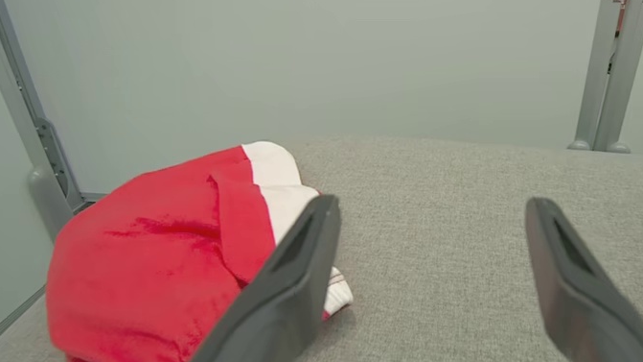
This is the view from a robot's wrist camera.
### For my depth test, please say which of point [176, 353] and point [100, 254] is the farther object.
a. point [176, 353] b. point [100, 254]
b. point [100, 254]

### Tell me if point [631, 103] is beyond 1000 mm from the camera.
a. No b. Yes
a. No

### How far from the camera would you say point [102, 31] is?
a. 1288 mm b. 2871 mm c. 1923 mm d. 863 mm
d. 863 mm

